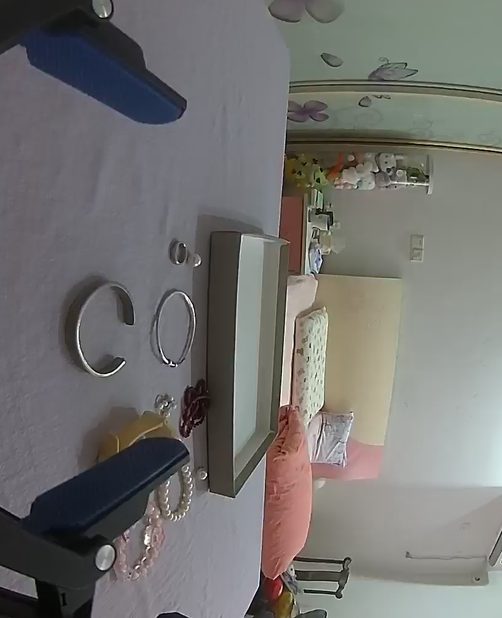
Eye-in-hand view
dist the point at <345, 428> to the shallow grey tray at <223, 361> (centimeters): 222.3
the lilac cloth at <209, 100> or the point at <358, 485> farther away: point at <358, 485>
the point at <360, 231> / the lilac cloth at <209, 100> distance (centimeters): 216.9
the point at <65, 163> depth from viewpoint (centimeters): 20.4
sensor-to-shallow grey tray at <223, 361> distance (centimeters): 41.7
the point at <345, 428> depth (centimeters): 240.5
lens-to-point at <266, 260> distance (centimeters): 58.6
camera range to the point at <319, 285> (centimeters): 242.2
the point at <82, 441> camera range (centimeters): 24.1
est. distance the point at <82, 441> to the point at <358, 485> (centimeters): 287.0
